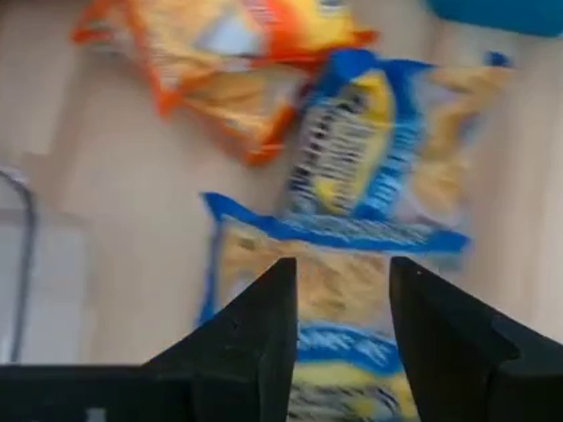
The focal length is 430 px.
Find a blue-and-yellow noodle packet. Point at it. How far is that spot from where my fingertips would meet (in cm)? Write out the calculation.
Where the fingertips would meet: pixel (349, 272), depth ≈ 10.9 cm
Blue-and-yellow noodle packet: pixel (392, 110), depth ≈ 23.1 cm
Ahead = object depth − fingertip depth = 23.1 − 10.9 = 12.2 cm
Right of the fingertips ≈ 3.5 cm
Down from the fingertips ≈ -6.6 cm
Total distance = √(ahead² + right² + down²) = √(12.2² + 3.5² + (-6.6)²) = 14.3 cm
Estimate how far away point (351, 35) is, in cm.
23.4
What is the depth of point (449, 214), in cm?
24.9
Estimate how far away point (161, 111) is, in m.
0.211
